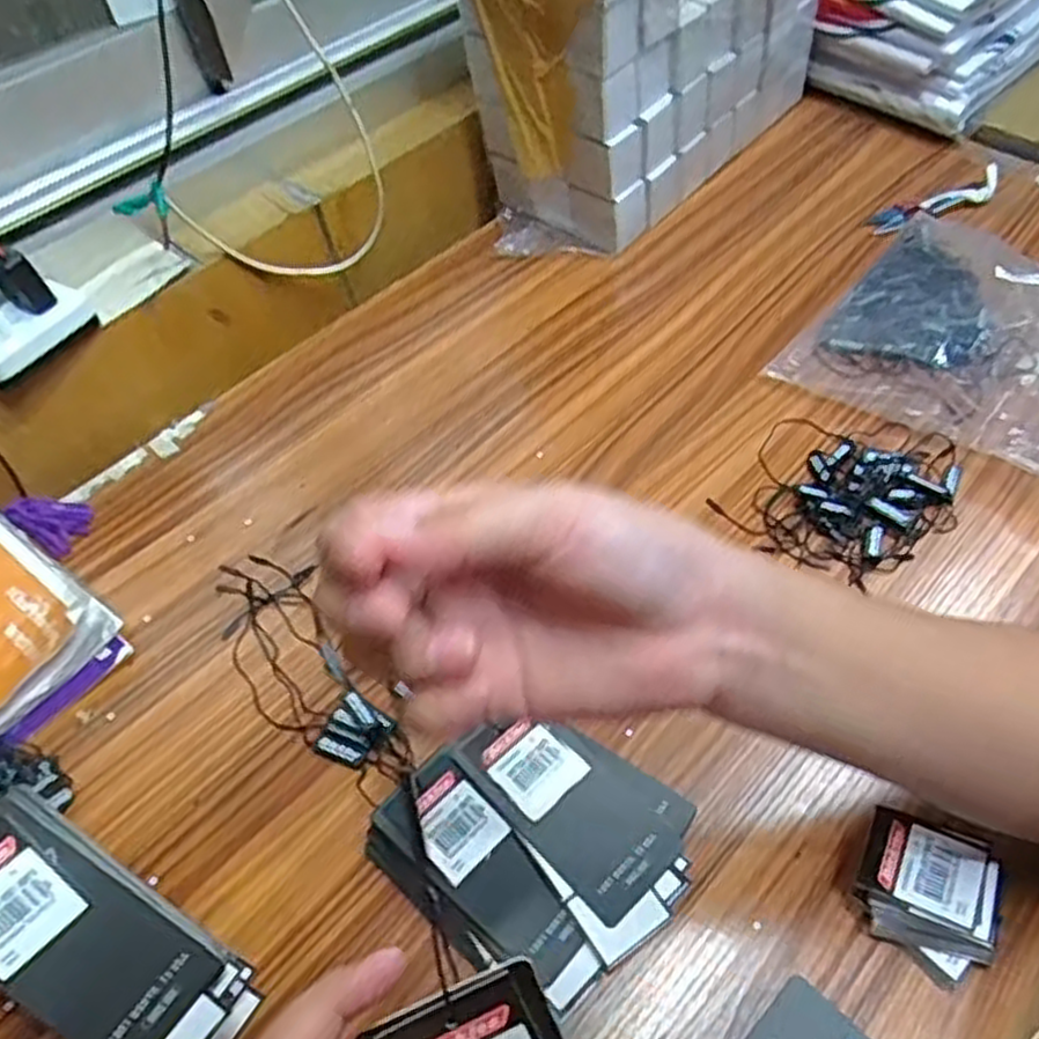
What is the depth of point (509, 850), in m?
0.376
